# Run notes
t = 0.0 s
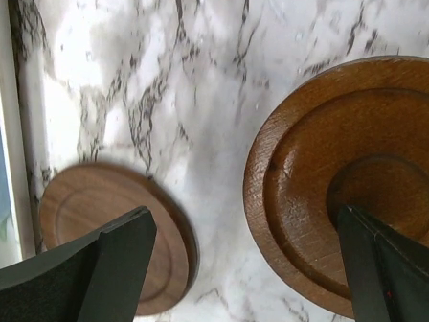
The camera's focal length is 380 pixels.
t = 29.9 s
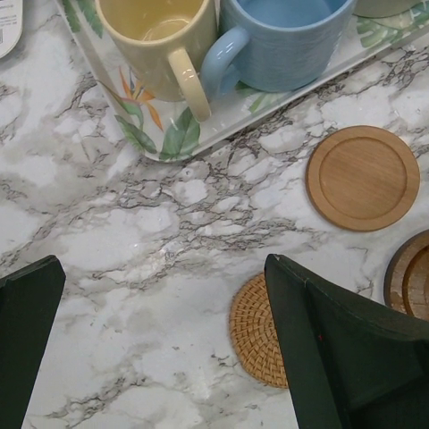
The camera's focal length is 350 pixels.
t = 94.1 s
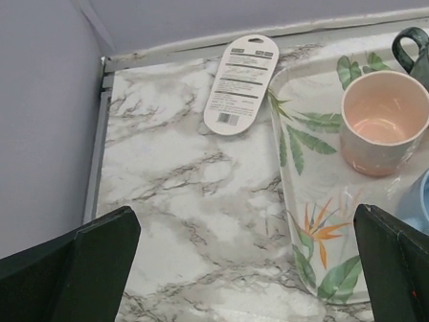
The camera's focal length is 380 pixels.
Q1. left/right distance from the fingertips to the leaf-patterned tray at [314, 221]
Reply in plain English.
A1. Compared with the fingertips, the leaf-patterned tray at [314, 221] sits off to the side by 6.6 cm right.

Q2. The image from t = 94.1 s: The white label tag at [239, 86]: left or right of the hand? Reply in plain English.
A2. With respect to the fingers, the white label tag at [239, 86] is located on the left.

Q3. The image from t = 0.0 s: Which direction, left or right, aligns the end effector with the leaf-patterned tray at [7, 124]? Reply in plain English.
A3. The leaf-patterned tray at [7, 124] lies to the gripper's left.

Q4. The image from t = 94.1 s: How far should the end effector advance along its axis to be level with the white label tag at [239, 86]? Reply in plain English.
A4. Along the tool axis, the white label tag at [239, 86] sits beyond the tool tip by 32.1 cm.

